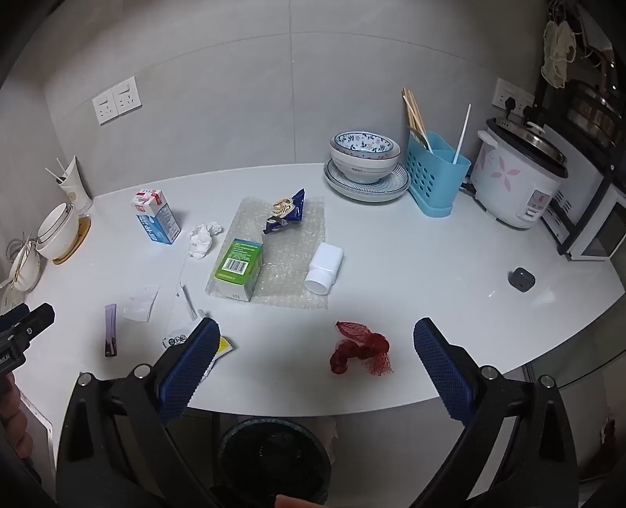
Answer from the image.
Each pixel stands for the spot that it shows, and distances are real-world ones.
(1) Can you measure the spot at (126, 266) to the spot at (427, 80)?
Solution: Close to 76 centimetres.
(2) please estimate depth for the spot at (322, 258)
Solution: Depth: 34 centimetres.
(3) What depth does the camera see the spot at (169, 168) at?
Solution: 54 centimetres or so.
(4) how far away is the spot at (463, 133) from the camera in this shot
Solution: Its depth is about 39 centimetres.
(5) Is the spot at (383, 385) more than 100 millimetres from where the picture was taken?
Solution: Yes
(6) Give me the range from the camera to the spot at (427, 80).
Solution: I'd say 40 centimetres.
